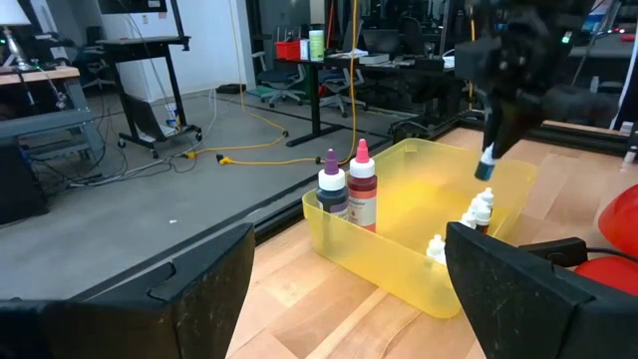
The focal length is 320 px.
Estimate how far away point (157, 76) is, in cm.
369.7
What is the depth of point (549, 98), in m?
0.299
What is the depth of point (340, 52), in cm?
256.2
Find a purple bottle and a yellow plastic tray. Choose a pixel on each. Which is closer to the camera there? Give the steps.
Purple bottle: at (333, 189), depth ~ 33.6 cm
Yellow plastic tray: at (429, 184), depth ~ 51.0 cm
Compare the depths: 33.6 < 51.0
Answer: purple bottle
